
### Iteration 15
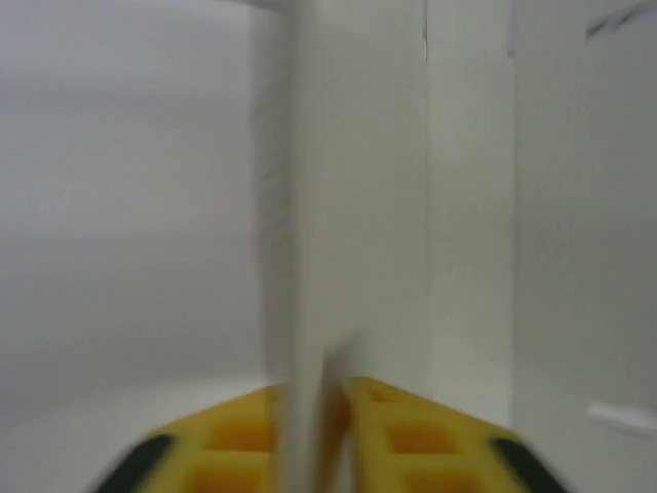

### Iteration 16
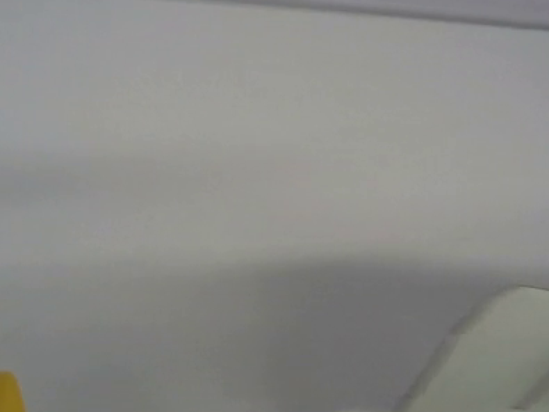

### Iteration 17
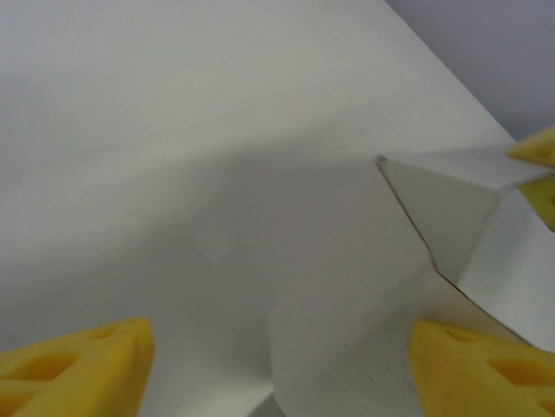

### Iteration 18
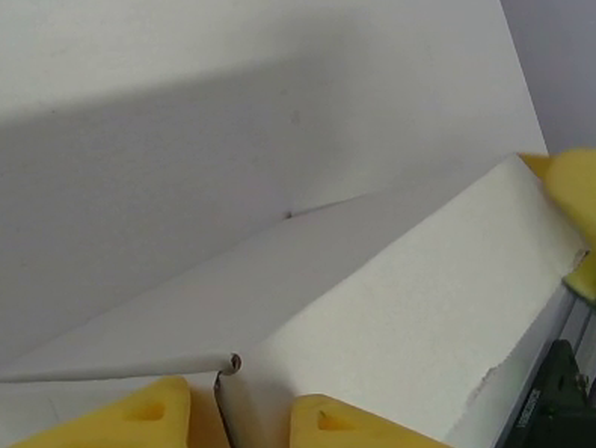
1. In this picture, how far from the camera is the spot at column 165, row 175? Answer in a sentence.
The z-distance from the camera to the spot at column 165, row 175 is 208mm.
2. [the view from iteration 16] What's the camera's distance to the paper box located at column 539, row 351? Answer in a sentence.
The picture puts the paper box located at column 539, row 351 at a depth of 190mm.
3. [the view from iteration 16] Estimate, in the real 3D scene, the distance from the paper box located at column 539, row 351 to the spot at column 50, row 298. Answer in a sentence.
The real-world distance between the paper box located at column 539, row 351 and the spot at column 50, row 298 is approximately 231mm.
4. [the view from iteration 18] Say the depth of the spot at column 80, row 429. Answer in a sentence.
The spot at column 80, row 429 lies at roughly 74mm from the camera.
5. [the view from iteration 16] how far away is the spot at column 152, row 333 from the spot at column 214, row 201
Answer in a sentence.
Going straight from the spot at column 214, row 201 to the spot at column 152, row 333 covers 98mm.
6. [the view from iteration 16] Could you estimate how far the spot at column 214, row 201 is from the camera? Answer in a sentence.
From where the picture was taken, the spot at column 214, row 201 is about 350mm away.
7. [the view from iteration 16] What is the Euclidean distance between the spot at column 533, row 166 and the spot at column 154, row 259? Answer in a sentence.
Measured in 3D, the distance from the spot at column 533, row 166 to the spot at column 154, row 259 is 316mm.
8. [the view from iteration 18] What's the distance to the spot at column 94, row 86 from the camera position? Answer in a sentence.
The spot at column 94, row 86 sits 190mm from the camera.
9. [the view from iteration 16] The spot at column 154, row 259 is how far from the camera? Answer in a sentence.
From where the picture was taken, the spot at column 154, row 259 is about 313mm away.
